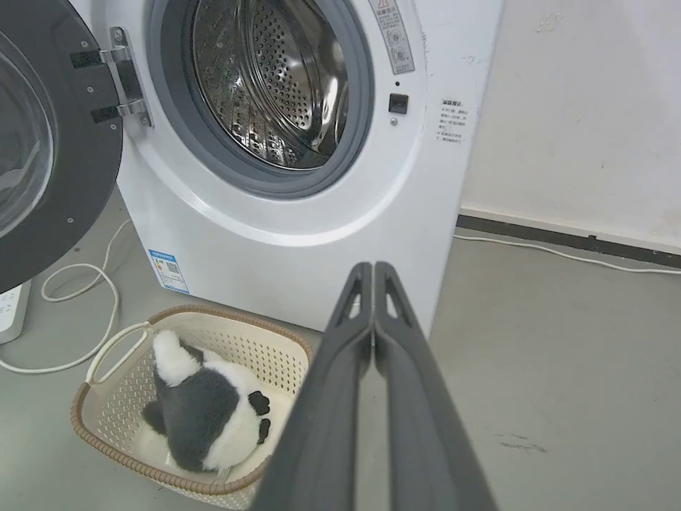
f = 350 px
The depth of the surface at 351,211 exceeds that of the surface at 445,92 by 15.5 cm.
The z-distance from the camera to the surface at 298,32 is 74.8 cm.
The Euclidean distance from the surface at 137,209 to the surface at 81,328 measures 30.8 cm.
Along the camera's viewing axis, the surface at 616,45 is 66.4 cm out.
The estimated depth of the surface at 304,44 from the camera is 75.8 cm.
Relative to the camera, the surface at 137,209 sits at a depth of 67.6 cm.
The photo places the surface at 81,328 at a depth of 76.6 cm.
